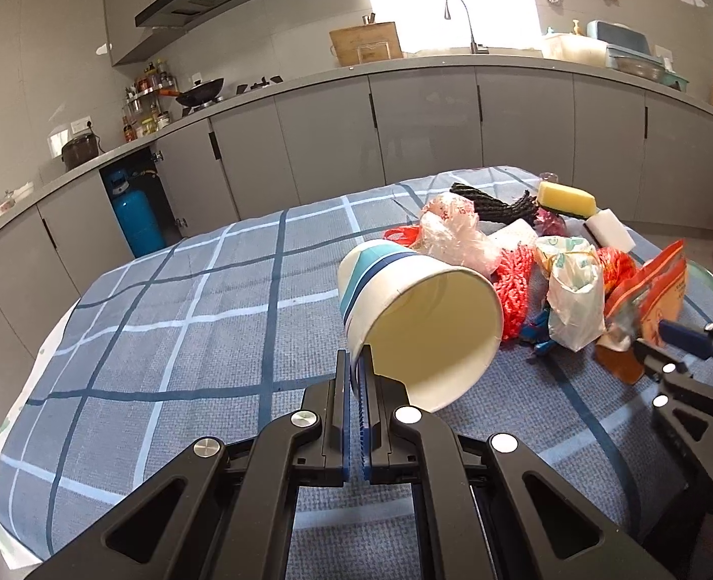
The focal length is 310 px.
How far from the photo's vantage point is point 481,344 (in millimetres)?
134

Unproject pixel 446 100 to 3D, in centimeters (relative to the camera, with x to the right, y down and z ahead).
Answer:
(35.5, -73.1, 101.6)

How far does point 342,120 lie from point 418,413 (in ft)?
4.308

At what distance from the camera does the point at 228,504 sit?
0.184ft

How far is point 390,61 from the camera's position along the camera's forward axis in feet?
3.148

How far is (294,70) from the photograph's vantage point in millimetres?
1499

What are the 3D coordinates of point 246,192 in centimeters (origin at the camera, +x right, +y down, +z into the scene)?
(-56.4, -49.8, 147.7)

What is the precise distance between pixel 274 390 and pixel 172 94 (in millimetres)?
1788

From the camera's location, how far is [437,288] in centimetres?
15.1

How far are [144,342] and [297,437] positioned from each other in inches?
12.23

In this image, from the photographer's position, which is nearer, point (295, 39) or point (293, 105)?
point (293, 105)

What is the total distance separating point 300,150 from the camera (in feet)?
4.213

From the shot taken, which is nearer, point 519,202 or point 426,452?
point 426,452

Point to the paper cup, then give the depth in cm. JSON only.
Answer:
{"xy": [418, 316], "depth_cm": 16.0}

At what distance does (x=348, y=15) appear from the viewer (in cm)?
124.1

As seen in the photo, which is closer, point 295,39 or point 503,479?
point 503,479

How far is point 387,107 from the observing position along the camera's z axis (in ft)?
3.575

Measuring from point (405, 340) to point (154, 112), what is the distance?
252.5 cm
